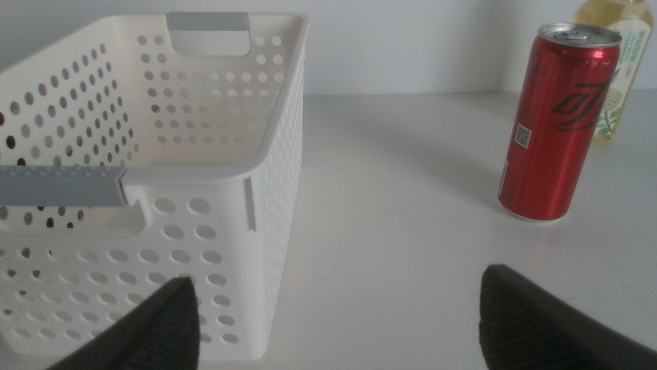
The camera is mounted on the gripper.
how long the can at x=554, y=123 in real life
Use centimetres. approx. 14.9 centimetres
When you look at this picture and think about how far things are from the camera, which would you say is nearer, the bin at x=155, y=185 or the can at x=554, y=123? the bin
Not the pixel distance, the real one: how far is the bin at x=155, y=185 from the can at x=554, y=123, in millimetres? approx. 273 millimetres
